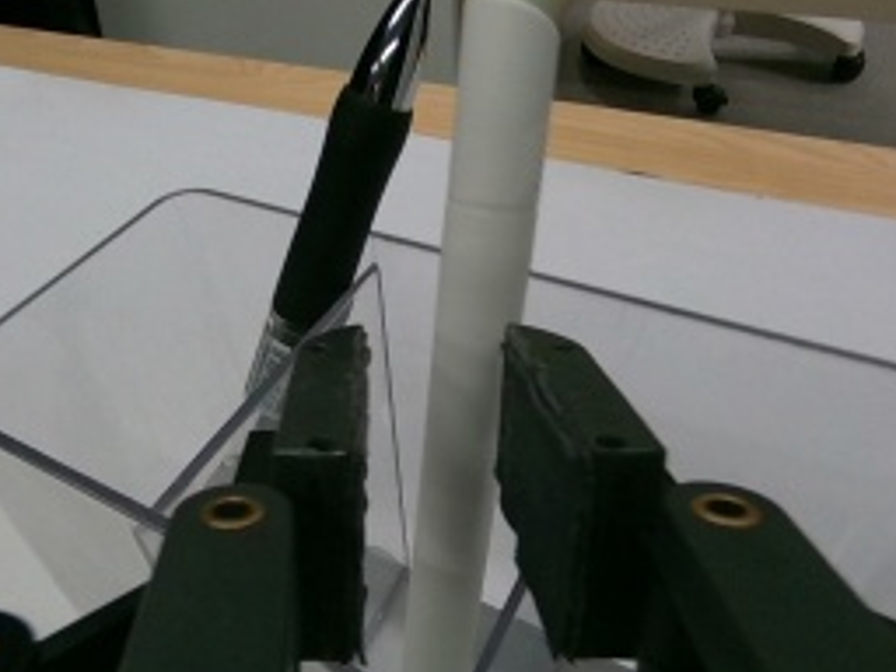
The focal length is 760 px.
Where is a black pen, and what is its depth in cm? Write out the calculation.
Location: (369, 127)
Endpoints: (313, 180), (379, 202)
Apparent span = sqrt((379 - 313)^2 + (202 - 180)^2) = 70 px
Physical span: about 1.1 cm
Depth = focal length * physical span / apparent span = 760 * 1.1 / 70 = 11.9 cm
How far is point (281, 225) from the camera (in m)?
0.136
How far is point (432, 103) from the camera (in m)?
0.435
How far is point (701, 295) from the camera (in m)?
0.258
